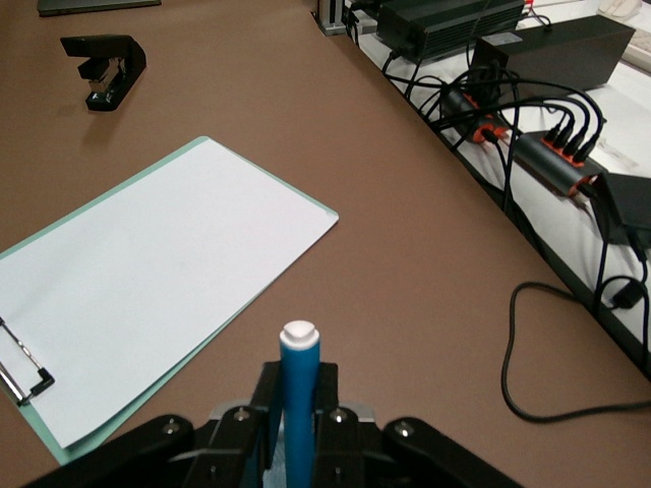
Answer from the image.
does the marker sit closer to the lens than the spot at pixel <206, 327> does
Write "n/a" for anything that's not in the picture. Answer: Yes
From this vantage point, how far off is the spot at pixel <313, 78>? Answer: Maybe 59.6 centimetres.
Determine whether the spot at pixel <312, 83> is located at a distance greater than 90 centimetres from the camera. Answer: No
